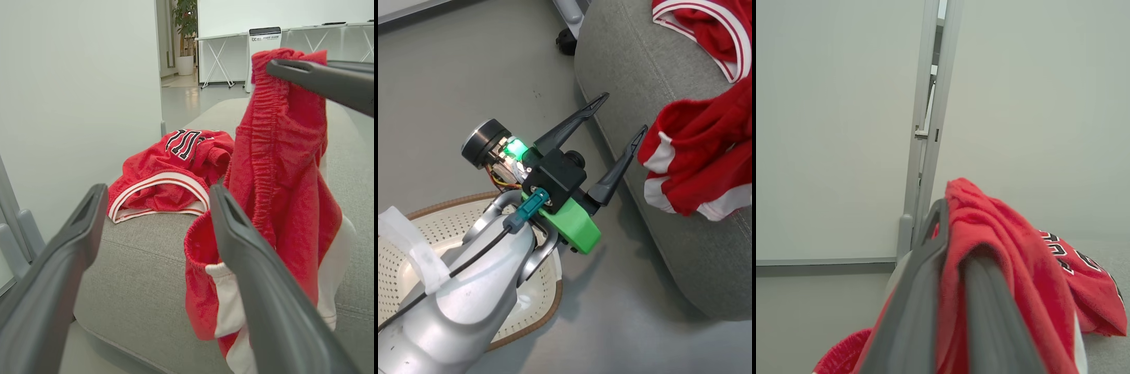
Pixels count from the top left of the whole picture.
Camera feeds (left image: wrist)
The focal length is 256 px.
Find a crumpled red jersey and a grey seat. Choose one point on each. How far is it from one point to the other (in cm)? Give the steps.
Crumpled red jersey: pixel (161, 182), depth: about 38.8 cm
Grey seat: pixel (151, 270), depth: about 35.4 cm
Difference in the image plane: about 12.4 cm
Depth difference = 38.8 - 35.4 = 3.4 cm
Straight-line distance = sqrt(difference in the image plane^2 + depth difference^2) = sqrt(12.4^2 + 3.4^2) = 12.9 cm
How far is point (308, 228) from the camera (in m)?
0.194
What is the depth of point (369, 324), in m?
0.249
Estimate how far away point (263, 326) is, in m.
0.063
